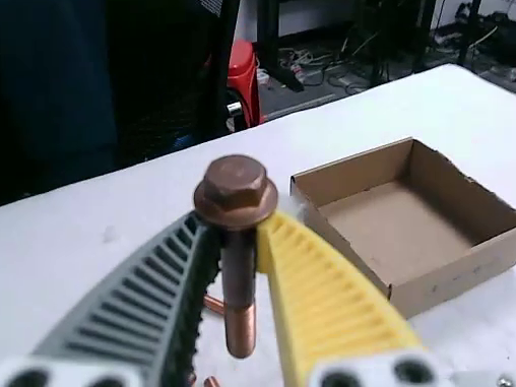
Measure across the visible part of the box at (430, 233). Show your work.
True size ≈ 15.7 cm
Endpoints: (348, 157), (482, 282)
Size in the image = √((482 - 348)² + (282 - 157)²) = 183 px
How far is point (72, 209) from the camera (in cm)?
47.5
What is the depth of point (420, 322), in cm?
35.8
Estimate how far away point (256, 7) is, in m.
2.276
